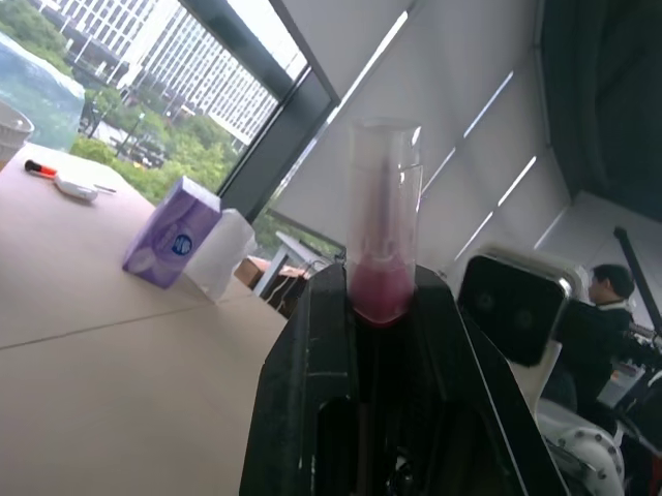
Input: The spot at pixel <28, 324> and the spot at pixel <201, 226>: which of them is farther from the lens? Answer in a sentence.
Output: Between the spot at pixel <201, 226> and the spot at pixel <28, 324>, the one that lies farther from the camera is the spot at pixel <201, 226>.
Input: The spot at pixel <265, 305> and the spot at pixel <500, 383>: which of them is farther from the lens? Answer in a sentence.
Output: Between the spot at pixel <500, 383> and the spot at pixel <265, 305>, the one that lies farther from the camera is the spot at pixel <265, 305>.
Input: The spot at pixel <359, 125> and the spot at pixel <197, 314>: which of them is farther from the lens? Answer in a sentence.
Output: Between the spot at pixel <197, 314> and the spot at pixel <359, 125>, the one that lies farther from the camera is the spot at pixel <197, 314>.
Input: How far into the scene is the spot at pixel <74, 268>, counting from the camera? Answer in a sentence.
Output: From the look of it, the spot at pixel <74, 268> is 40.5 cm from the camera.
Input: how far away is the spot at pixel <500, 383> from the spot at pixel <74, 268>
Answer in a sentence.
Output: The estimated distance from the spot at pixel <500, 383> to the spot at pixel <74, 268> is 44.3 cm.
